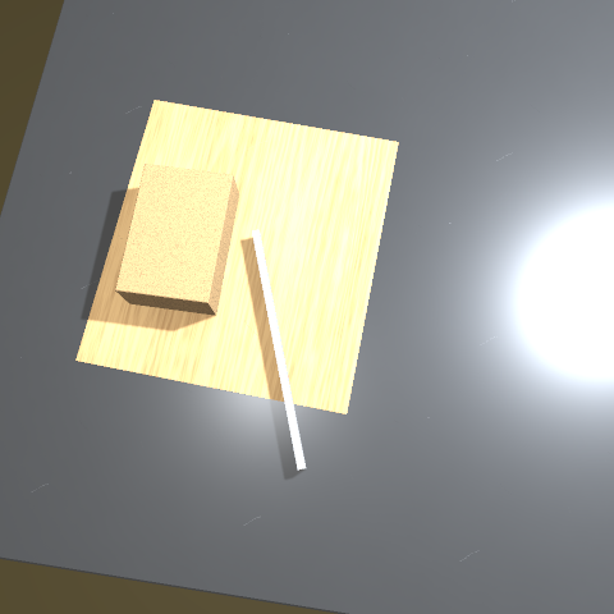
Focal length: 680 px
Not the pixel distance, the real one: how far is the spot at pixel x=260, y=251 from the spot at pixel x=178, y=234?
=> 9.0 centimeters
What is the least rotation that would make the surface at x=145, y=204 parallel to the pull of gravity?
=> 90°
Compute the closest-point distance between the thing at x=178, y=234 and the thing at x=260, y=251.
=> 2.5 centimeters
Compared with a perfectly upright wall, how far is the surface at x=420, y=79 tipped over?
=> 90°
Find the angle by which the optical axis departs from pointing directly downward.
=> 16°
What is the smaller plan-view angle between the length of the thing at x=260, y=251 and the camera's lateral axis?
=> 79°
